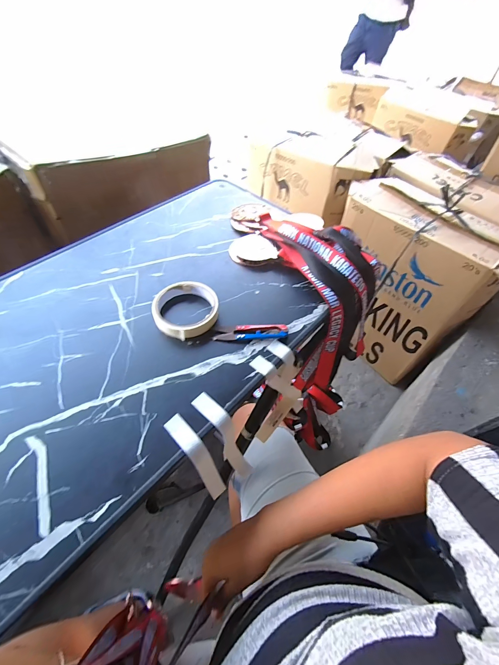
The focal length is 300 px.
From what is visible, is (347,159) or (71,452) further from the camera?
(347,159)

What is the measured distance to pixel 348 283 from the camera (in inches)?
18.39

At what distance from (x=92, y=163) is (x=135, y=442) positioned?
0.543 meters

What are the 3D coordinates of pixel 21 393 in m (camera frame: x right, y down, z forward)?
(-0.261, 0.070, 0.347)

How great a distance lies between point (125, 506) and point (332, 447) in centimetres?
89.2

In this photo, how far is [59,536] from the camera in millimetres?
272

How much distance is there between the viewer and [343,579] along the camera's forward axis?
33.0cm

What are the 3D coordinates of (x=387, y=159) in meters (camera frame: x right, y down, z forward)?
(0.538, -0.676, 1.182)

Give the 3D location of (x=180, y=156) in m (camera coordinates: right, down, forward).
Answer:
(-0.158, -0.402, 0.692)

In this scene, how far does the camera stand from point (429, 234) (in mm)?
861

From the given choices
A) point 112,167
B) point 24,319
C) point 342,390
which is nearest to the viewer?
point 24,319

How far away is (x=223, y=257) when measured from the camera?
0.506 meters

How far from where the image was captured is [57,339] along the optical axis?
0.396 metres

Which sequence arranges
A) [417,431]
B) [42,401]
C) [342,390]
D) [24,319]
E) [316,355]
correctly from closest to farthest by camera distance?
[42,401] < [24,319] < [316,355] < [417,431] < [342,390]

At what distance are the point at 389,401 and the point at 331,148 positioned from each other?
0.996 m

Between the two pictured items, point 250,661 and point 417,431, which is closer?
point 250,661

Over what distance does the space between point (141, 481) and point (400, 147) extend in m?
1.454

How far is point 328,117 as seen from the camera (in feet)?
4.534

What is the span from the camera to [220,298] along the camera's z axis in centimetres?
44.7

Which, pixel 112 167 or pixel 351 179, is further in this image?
pixel 351 179

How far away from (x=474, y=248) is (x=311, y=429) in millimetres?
671

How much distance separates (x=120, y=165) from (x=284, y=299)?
0.459m

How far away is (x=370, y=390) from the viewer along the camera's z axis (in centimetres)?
118.9
